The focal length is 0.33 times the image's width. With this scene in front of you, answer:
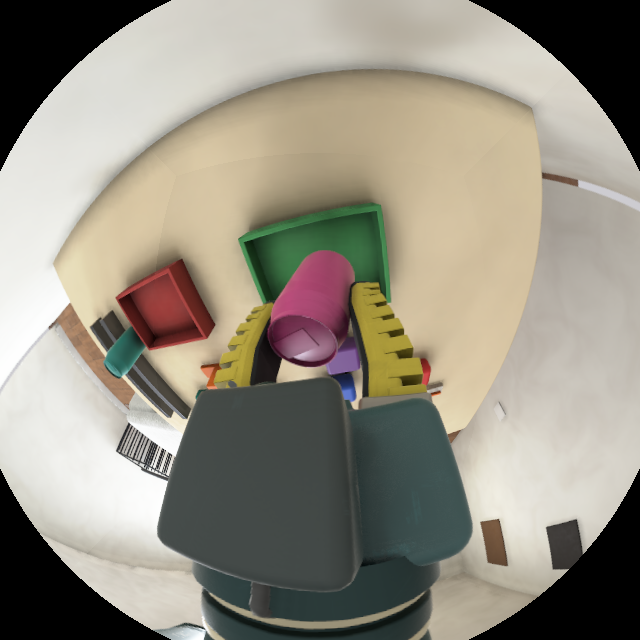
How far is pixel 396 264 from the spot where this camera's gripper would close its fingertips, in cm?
12.9

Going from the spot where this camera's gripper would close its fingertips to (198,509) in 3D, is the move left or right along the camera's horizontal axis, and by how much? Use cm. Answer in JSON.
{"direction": "left", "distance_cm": 1.6}

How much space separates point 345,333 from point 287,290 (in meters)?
0.039

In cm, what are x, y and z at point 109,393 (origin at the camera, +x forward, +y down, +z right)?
(187.2, 107.3, -307.4)

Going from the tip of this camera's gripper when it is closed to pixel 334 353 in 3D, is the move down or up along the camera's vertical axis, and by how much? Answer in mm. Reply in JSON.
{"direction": "down", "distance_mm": 22}

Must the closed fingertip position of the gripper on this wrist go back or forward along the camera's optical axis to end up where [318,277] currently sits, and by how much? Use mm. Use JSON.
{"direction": "back", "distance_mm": 23}

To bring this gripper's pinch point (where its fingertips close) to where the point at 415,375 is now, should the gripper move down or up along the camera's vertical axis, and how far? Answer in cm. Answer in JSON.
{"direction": "down", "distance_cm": 2.4}

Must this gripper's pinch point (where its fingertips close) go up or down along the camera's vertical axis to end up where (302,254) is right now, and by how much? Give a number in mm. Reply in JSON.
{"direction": "up", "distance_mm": 62}

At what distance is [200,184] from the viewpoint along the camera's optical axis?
163mm

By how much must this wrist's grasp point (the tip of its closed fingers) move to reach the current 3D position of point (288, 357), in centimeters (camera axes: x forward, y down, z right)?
(-2.1, 2.6, -1.6)

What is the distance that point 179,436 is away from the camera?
3.161 ft

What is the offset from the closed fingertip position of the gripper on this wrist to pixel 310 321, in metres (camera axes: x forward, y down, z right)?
(-0.040, 0.005, -0.003)

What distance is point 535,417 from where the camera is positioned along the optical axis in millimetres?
943

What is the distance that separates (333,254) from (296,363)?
0.082m

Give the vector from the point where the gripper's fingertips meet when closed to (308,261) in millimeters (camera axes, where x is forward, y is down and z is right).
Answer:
(0, -36, -6)

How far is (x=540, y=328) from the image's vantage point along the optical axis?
0.945 metres

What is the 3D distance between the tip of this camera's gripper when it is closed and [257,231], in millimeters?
97

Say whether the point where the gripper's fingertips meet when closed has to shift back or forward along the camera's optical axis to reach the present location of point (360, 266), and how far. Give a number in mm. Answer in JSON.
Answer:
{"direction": "forward", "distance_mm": 73}

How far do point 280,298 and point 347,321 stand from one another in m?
0.038

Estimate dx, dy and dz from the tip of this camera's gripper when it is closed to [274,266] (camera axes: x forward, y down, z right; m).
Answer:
(0.072, -0.052, -0.046)
